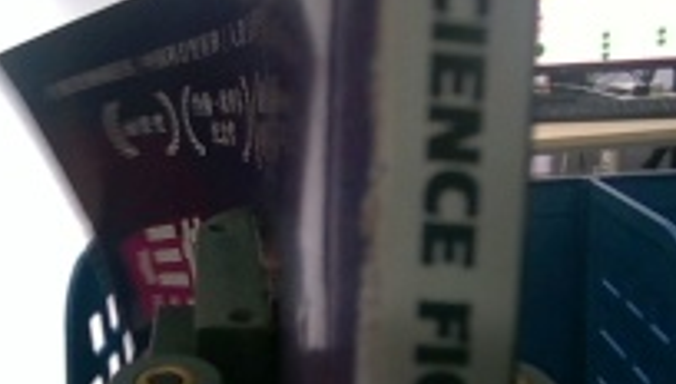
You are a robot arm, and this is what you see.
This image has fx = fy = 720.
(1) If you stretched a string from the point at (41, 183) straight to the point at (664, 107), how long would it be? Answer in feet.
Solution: 4.4 feet
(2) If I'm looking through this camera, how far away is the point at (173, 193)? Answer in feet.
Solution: 0.5 feet
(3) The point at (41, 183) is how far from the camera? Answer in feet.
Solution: 5.4 feet
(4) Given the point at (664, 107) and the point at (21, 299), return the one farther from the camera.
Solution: The point at (21, 299)
